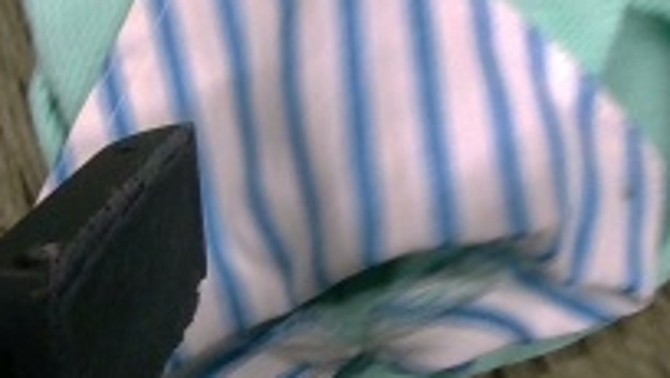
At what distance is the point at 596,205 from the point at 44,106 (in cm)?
12.9

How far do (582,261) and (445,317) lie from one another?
0.106ft

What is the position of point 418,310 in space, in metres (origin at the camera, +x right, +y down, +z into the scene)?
(0.018, 0.025, 0.153)

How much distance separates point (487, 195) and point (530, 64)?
2.8 cm

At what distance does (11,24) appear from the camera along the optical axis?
19.3cm

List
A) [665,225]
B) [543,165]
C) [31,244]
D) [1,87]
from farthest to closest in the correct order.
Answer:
[1,87] → [665,225] → [543,165] → [31,244]

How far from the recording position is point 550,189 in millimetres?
139

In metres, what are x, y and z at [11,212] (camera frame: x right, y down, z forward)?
(-0.078, 0.005, 0.184)

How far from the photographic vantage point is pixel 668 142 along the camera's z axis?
0.546ft

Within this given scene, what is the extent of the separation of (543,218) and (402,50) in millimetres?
43

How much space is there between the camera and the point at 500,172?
5.41 inches

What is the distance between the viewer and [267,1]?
0.469ft

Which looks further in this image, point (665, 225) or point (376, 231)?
point (665, 225)

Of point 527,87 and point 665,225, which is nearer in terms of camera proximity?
point 527,87

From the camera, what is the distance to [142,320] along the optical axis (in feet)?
0.268

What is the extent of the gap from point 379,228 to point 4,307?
82mm

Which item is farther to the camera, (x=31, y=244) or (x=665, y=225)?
(x=665, y=225)

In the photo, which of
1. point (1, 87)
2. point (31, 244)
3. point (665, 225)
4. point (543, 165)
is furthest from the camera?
point (1, 87)

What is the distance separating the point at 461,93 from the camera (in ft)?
0.453

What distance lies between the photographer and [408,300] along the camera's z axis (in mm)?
153

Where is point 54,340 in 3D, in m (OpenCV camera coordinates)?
(-0.024, 0.013, 0.067)

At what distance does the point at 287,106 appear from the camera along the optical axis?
0.142m
